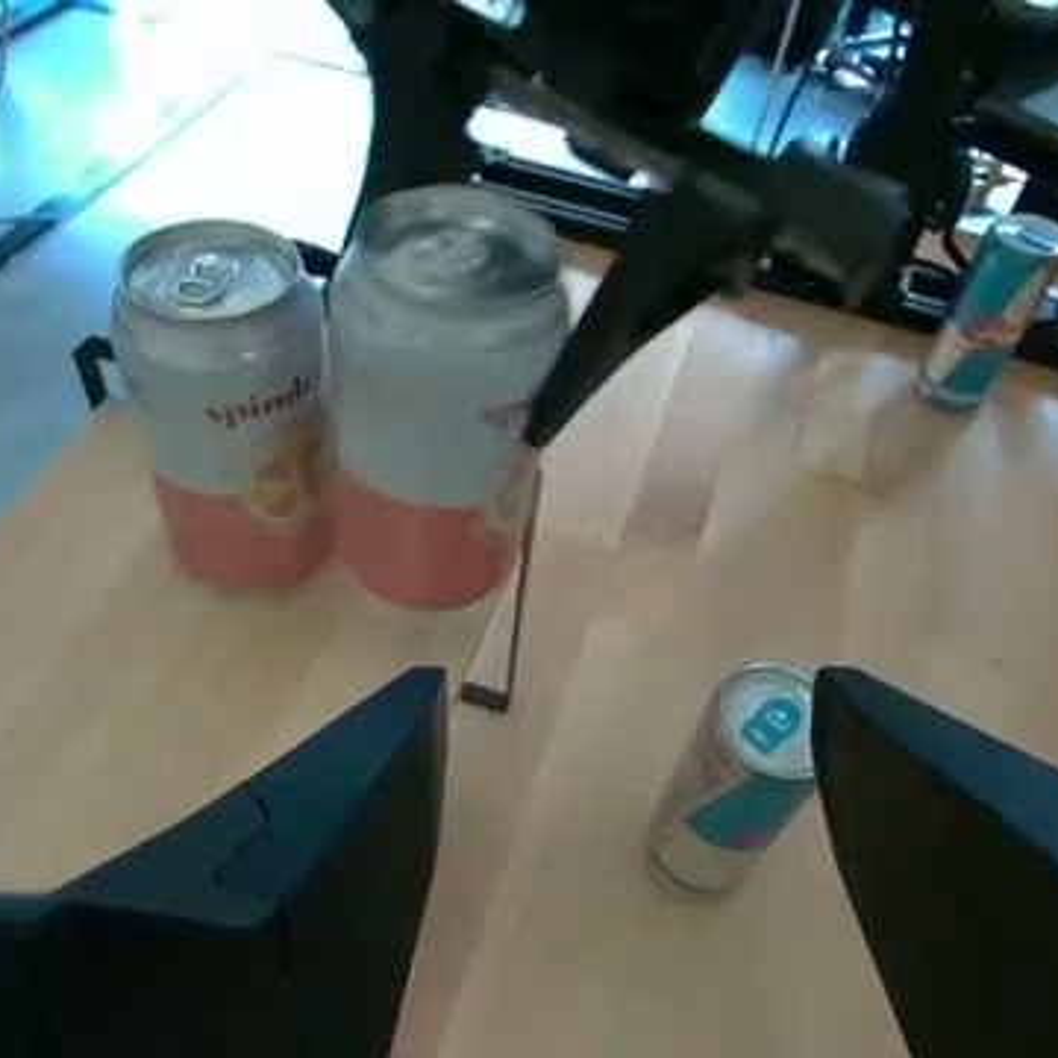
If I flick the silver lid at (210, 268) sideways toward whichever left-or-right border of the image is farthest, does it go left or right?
right
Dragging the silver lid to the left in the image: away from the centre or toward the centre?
away from the centre
